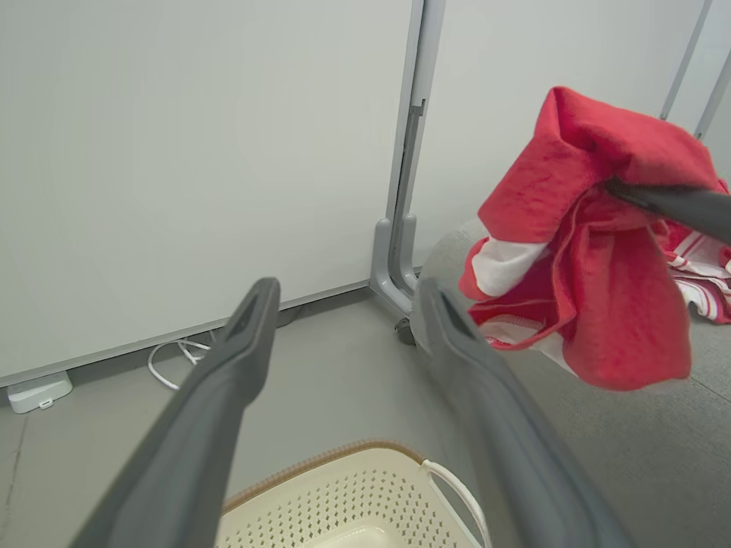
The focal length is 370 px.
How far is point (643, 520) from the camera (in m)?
0.363
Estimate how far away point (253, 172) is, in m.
0.653
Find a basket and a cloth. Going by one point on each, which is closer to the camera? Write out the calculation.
Basket: pixel (360, 499), depth ≈ 48.6 cm
Cloth: pixel (563, 276), depth ≈ 17.8 cm
Compare the depths: 17.8 < 48.6
Answer: cloth
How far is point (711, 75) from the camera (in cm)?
111.5
